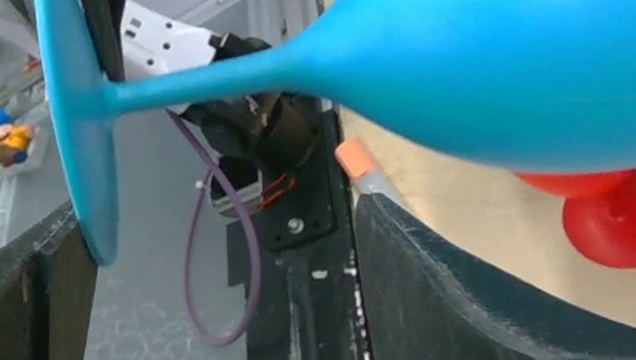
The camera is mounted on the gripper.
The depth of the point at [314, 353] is 544 millimeters.
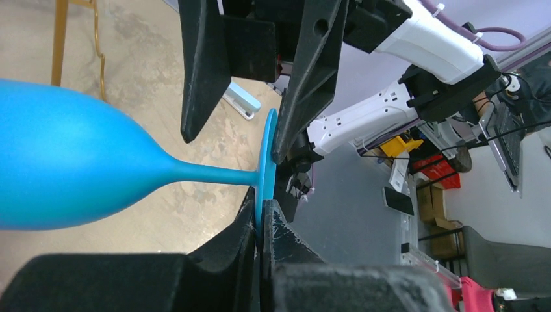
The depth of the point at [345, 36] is 272 millimeters.
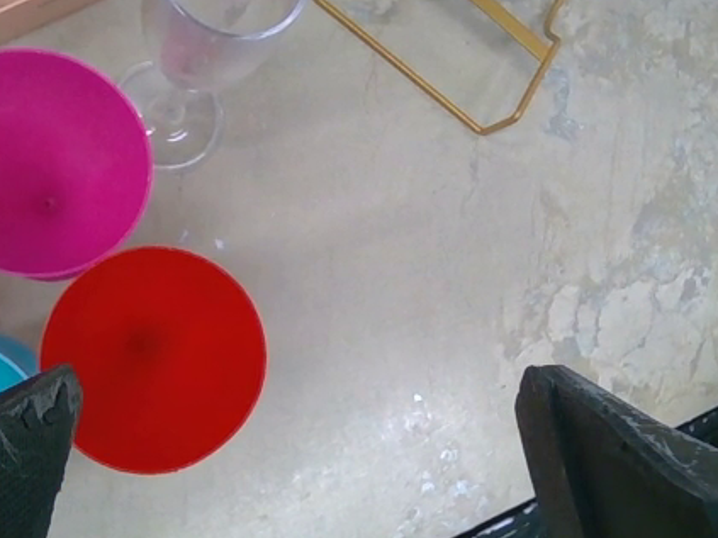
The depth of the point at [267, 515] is 447 millimeters.
